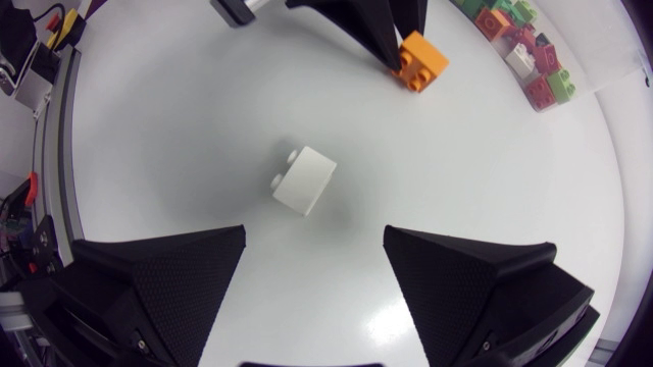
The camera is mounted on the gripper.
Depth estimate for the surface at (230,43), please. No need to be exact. 17 cm
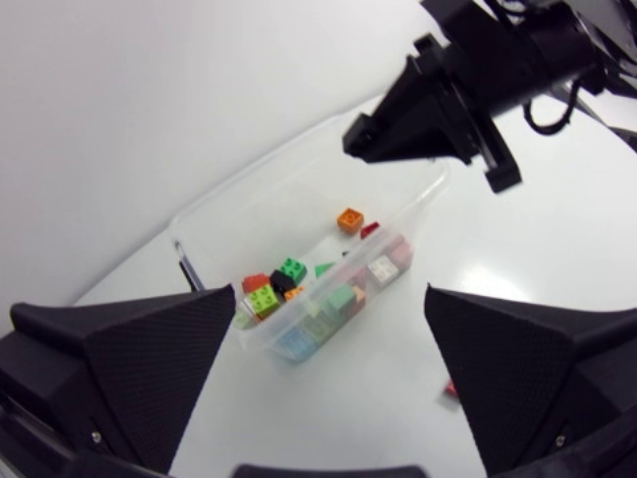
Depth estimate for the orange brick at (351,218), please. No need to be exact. 48 cm
